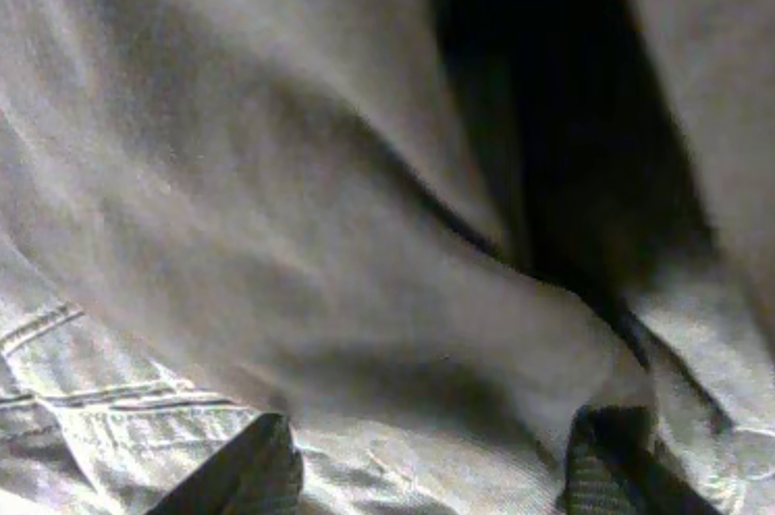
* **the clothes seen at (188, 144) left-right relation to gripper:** Left.
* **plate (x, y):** Not visible.
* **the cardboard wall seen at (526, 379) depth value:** Not in this picture.
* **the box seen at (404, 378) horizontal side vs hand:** Not in the image.
